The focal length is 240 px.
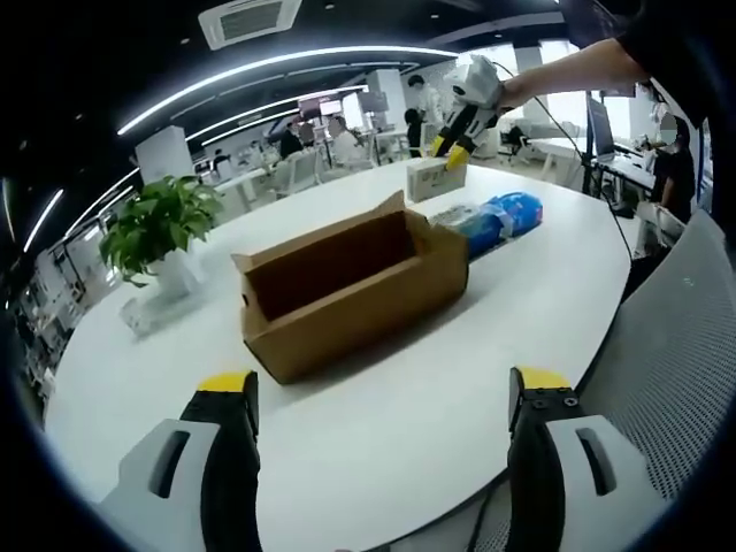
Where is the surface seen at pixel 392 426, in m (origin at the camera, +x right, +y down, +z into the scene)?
(0.015, 0.157, 0.205)

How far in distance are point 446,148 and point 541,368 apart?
1.189 feet

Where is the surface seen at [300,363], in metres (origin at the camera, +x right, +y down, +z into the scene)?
(-0.089, 0.111, 0.256)

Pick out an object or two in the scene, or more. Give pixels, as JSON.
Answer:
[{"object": "box", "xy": [351, 288]}]

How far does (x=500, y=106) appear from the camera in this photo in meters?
0.292

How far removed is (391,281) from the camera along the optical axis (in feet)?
0.864

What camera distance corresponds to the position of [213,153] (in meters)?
4.674

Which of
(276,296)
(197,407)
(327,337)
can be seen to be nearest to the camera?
(197,407)

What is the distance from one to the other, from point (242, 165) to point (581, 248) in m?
6.207

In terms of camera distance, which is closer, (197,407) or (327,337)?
(197,407)

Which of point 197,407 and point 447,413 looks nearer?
point 197,407

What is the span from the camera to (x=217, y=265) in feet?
1.951

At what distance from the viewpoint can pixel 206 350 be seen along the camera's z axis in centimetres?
32.6

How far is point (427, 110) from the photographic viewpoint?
2.905 m

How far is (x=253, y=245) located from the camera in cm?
64.9

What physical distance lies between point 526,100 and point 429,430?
490mm

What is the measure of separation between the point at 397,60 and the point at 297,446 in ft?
22.393

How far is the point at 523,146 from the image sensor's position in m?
3.576
